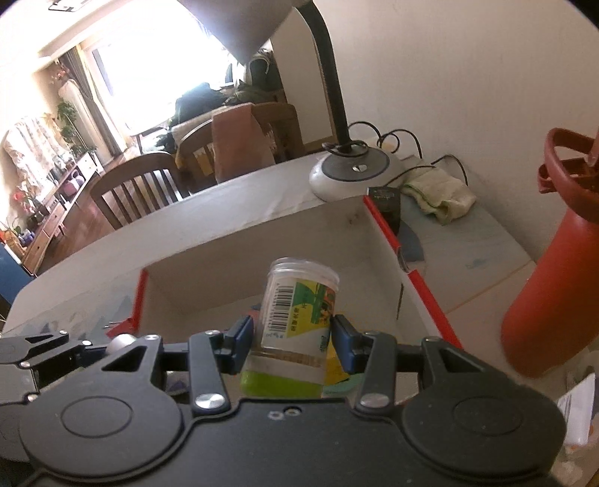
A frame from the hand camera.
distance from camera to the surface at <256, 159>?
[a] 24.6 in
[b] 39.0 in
b
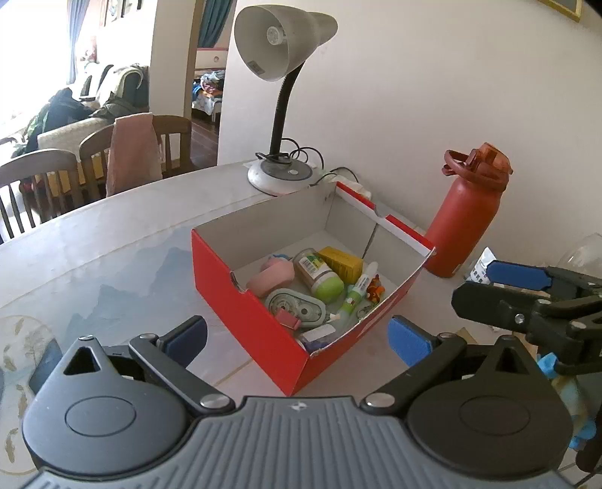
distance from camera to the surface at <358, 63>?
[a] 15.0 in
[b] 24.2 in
b
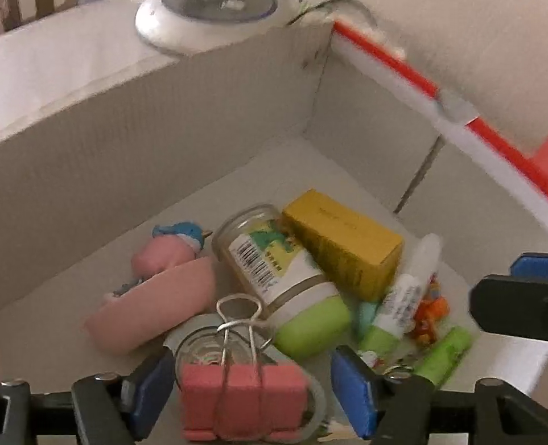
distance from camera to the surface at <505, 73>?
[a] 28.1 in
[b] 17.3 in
b
